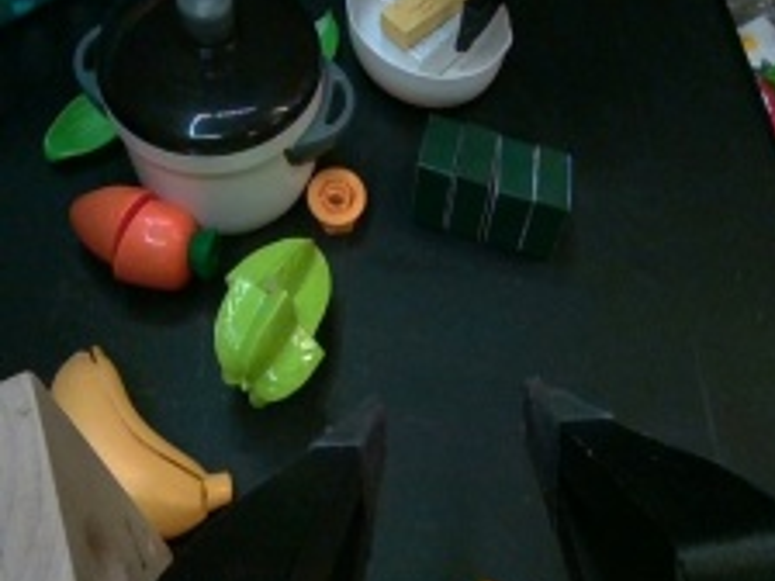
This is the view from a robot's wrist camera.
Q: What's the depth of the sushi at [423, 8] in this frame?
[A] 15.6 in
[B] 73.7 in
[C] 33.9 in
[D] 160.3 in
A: A
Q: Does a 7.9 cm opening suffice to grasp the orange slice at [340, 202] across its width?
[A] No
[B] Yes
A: B
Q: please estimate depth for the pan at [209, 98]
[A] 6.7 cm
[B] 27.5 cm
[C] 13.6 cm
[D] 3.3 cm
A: B
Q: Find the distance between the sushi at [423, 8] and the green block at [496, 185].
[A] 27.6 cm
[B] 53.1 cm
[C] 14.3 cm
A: C
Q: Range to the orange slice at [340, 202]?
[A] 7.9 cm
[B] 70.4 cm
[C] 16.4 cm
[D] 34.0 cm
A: D
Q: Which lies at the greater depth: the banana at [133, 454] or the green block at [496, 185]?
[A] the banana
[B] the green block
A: B
